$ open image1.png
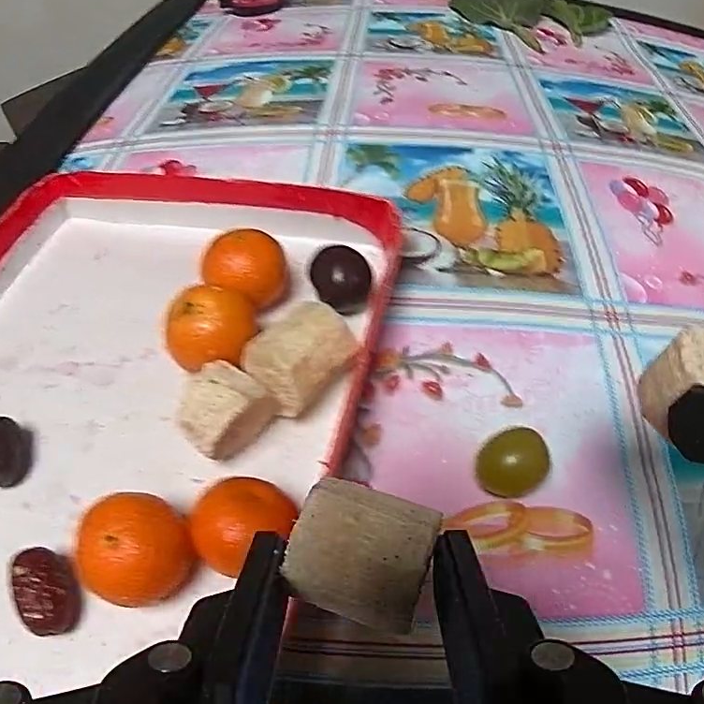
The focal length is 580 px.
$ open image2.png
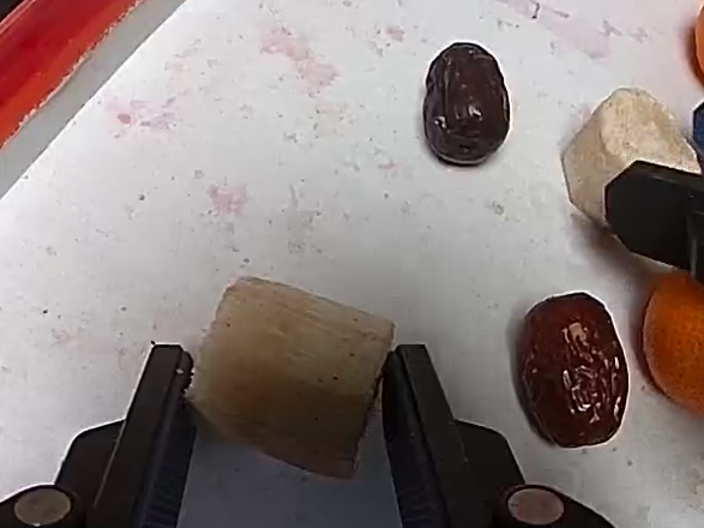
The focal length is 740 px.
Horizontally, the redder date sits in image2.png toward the right.
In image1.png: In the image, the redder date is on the left.
